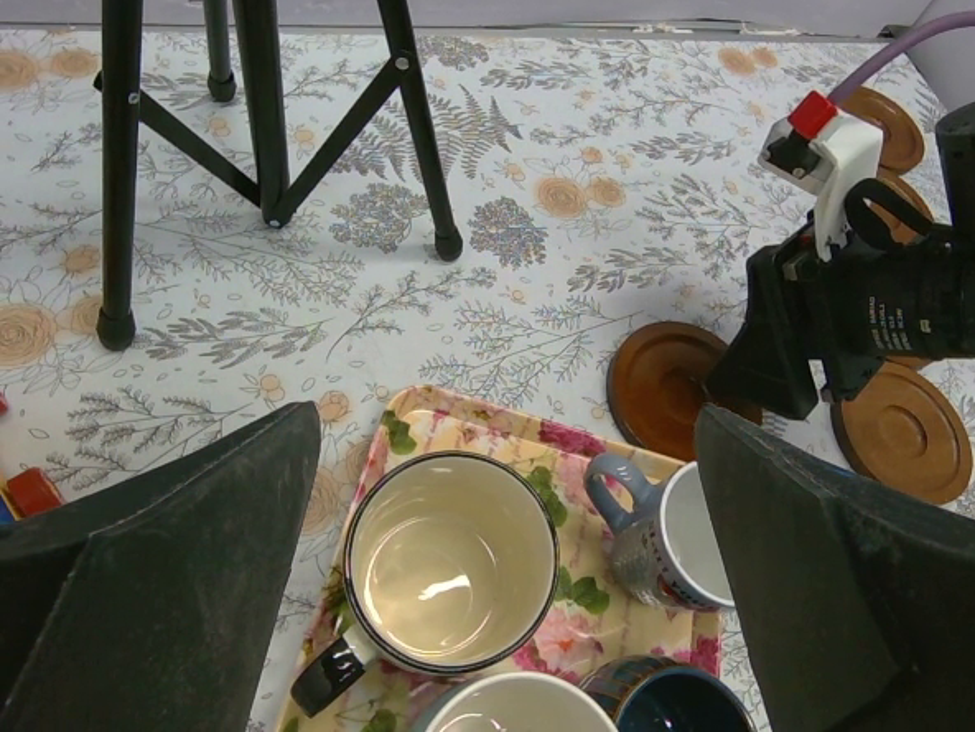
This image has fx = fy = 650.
Which way, left or right, would I slide the gripper in a photo edit to move it away from the grey-blue cup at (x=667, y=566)?
left
Poking the grey-blue cup so it moves toward the image's vertical centre line: left or right side?
right
Is less or more of the coaster at (x=901, y=436) found on the photo's left half than on its right half?
less
